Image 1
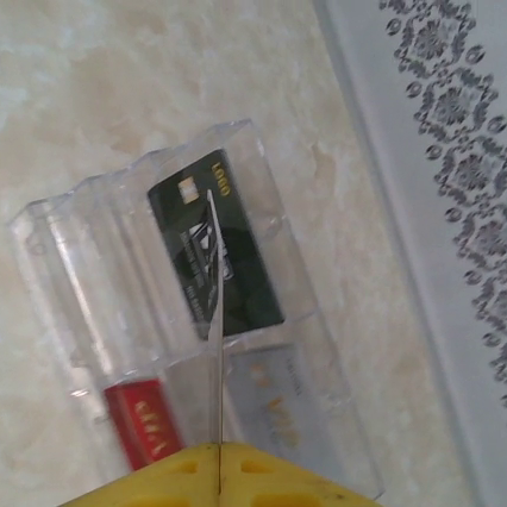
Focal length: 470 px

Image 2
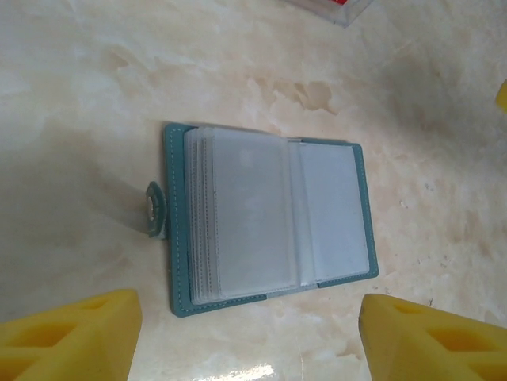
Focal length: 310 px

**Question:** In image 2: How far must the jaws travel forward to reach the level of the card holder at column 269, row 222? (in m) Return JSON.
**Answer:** {"estimate_m": 0.094}

